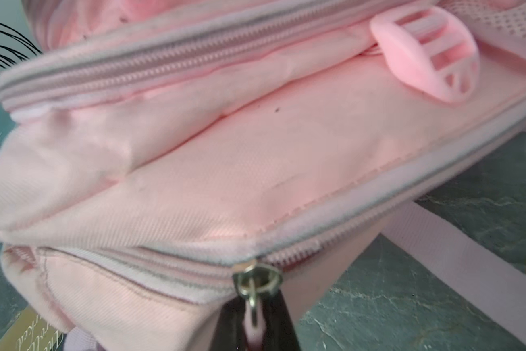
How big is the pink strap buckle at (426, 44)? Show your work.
Actual span ~ 3.9 cm
Edge pixels: (408, 5), (455, 102)
Span in the image = sqrt((455 - 408)**2 + (102 - 5)**2) = 108 px
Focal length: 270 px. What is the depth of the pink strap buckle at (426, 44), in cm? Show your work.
Distance from the camera = focal length * actual span / span in the image = 270 * 3.9 / 108 = 9.8 cm
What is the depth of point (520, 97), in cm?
9.6
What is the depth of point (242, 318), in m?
0.075
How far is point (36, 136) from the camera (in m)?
0.082
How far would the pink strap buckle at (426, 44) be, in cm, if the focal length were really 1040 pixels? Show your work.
Distance from the camera = focal length * actual span / span in the image = 1040 * 3.9 / 108 = 37.6 cm
